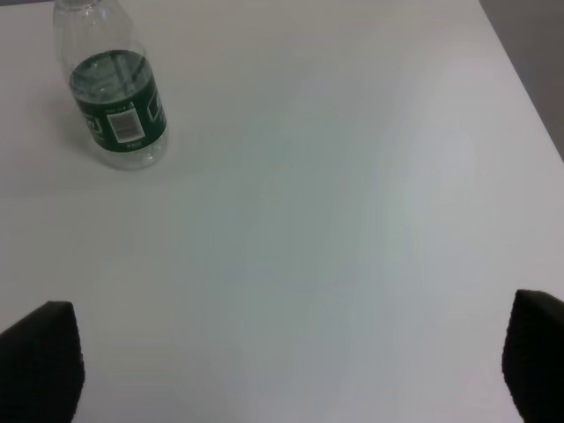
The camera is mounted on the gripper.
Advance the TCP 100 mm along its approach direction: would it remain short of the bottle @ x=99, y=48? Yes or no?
Yes.
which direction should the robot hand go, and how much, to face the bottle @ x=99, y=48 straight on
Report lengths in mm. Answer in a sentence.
To center the bottle @ x=99, y=48 on the tool axis, the gripper moves 123 mm to the left and 41 mm up.
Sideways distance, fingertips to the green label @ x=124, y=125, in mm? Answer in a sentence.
The arm's lateral step to align the jaws with the green label @ x=124, y=125 is 118 mm to the left.
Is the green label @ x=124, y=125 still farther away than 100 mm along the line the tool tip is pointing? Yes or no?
Yes.
